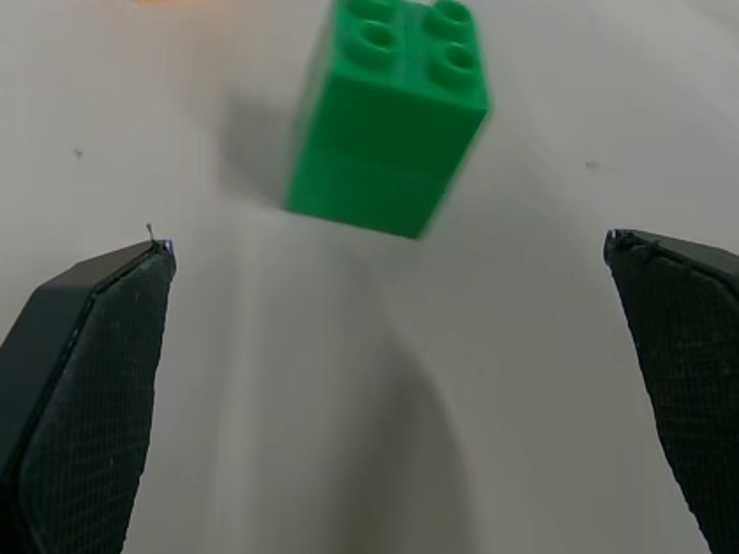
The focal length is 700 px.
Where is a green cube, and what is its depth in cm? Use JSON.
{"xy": [392, 115], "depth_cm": 12.7}
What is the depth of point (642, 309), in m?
0.093
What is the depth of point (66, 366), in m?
0.065
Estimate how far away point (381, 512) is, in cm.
10.8
